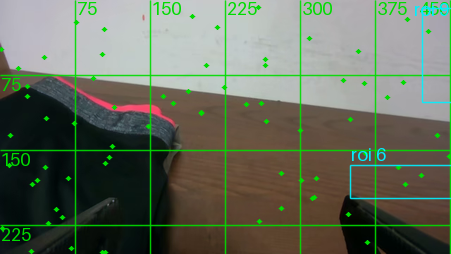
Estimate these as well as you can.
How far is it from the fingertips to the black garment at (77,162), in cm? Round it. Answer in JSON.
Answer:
{"estimate_cm": 18}
